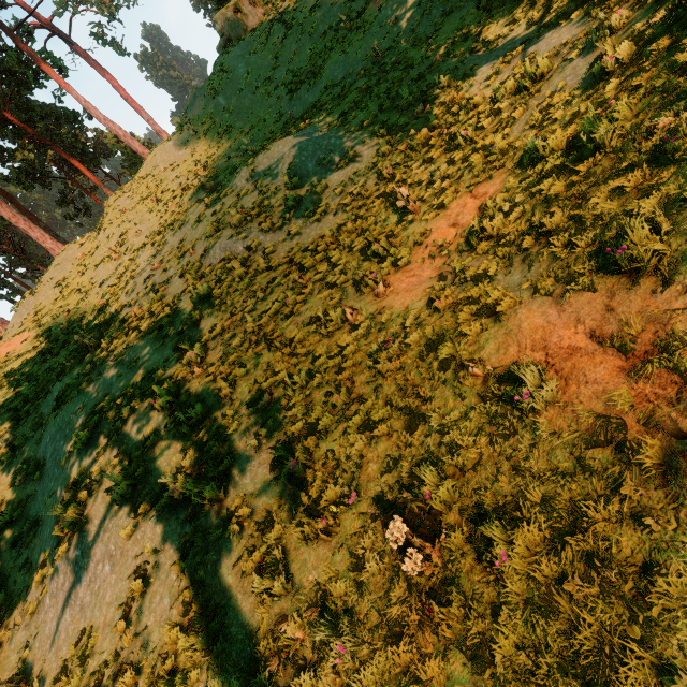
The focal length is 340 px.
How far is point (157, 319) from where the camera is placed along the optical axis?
1106 cm

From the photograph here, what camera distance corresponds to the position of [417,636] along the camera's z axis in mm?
3197

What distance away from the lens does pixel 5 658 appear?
6.94 meters

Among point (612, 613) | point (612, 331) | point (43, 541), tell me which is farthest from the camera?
point (43, 541)

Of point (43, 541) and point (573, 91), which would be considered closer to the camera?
point (573, 91)

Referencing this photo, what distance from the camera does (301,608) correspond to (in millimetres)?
4047

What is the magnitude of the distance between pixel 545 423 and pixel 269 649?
13.1 feet

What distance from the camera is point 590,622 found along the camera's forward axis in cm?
240

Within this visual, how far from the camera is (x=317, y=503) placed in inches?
184

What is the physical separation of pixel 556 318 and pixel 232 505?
17.6ft

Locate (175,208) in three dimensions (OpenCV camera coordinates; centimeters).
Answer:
(-922, -739, 1884)

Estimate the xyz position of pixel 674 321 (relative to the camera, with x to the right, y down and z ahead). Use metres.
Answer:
(2.86, -0.19, 2.97)

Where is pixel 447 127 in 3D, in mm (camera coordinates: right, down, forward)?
(2917, -6090, 9672)

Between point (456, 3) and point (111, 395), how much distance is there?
18.6 meters

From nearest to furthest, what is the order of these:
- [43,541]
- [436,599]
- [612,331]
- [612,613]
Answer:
[612,613] < [436,599] < [612,331] < [43,541]

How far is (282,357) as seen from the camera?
23.7ft

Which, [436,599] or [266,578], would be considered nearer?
[436,599]

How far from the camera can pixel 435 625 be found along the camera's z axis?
3076mm

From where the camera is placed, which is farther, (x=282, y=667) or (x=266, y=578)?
(x=266, y=578)

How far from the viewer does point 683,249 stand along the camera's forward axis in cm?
322

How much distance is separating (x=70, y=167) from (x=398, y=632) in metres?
55.9

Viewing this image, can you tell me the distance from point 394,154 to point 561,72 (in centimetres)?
452

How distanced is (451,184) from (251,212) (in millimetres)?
7053
